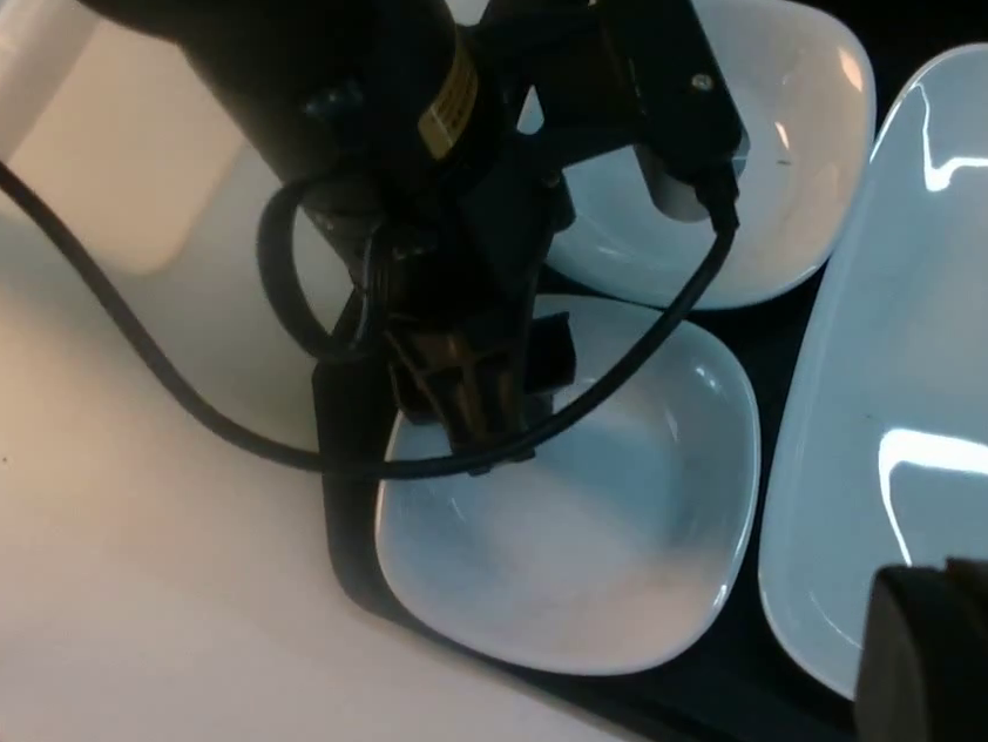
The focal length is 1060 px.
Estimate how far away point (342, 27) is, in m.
0.233
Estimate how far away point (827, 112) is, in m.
0.387
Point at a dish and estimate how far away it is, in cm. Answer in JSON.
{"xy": [560, 557], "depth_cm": 38.2}
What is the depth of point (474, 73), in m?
0.274
